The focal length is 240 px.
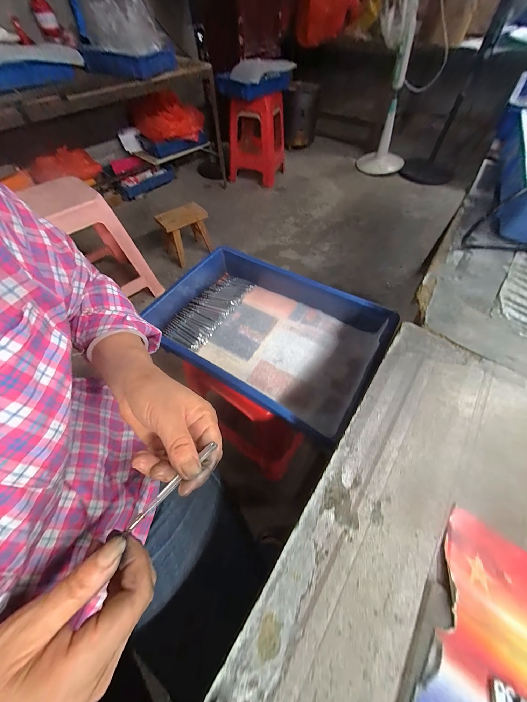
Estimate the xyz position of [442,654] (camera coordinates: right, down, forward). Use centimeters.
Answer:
(12.6, 21.3, 16.9)

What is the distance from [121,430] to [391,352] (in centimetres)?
37.1

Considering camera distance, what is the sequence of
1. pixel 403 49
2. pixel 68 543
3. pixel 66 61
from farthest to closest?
pixel 403 49 > pixel 66 61 > pixel 68 543

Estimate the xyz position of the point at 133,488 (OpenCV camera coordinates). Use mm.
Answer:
(-157, 166, 291)

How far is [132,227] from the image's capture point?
1.65m

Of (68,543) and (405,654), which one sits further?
(68,543)

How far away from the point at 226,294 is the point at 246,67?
159.8 cm

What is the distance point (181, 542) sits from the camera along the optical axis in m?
0.28

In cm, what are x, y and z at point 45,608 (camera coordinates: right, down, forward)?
(-13.0, 15.3, 14.4)

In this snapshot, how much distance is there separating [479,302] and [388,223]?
1.44 metres

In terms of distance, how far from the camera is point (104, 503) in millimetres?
257

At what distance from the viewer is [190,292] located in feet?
1.84

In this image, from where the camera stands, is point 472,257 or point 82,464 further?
point 472,257

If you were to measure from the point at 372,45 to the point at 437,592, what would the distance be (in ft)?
7.83

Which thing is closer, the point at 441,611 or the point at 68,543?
the point at 441,611

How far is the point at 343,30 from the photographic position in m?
1.58

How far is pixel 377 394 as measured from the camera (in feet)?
0.90

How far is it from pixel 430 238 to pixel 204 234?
3.783 ft

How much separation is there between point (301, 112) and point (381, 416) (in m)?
2.37

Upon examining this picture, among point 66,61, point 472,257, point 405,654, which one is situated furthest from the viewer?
point 66,61

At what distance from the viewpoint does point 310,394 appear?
0.45 metres

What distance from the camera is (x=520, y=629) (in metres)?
0.18

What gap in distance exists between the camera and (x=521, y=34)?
133.1 cm
